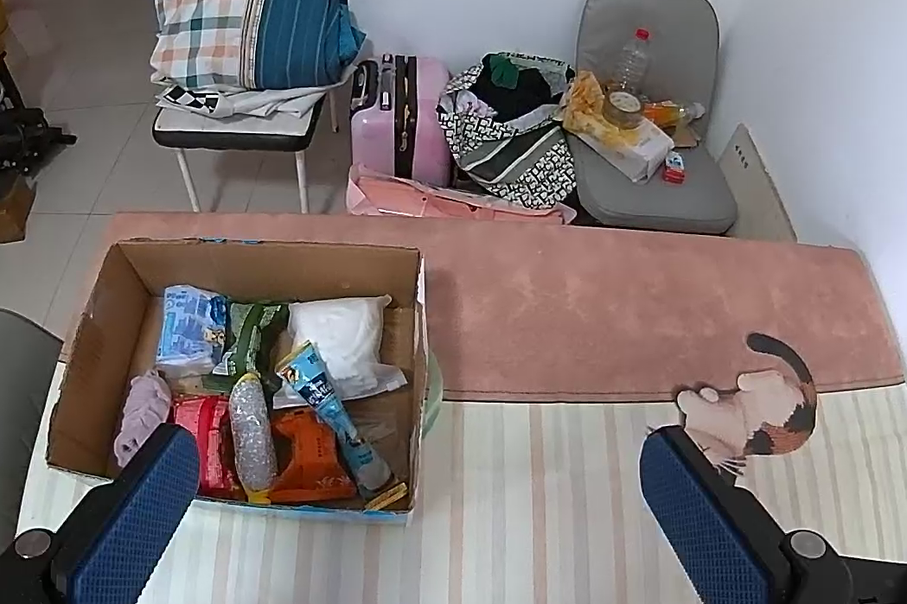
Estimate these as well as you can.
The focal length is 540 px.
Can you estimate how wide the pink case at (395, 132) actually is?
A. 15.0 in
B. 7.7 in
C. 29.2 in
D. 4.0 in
B
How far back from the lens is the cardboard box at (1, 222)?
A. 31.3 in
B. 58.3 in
B
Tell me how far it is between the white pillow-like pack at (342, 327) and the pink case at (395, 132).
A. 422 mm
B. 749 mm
B
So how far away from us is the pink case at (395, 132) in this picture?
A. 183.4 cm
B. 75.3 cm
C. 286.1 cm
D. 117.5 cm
D
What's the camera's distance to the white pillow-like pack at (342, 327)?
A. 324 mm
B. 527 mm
B
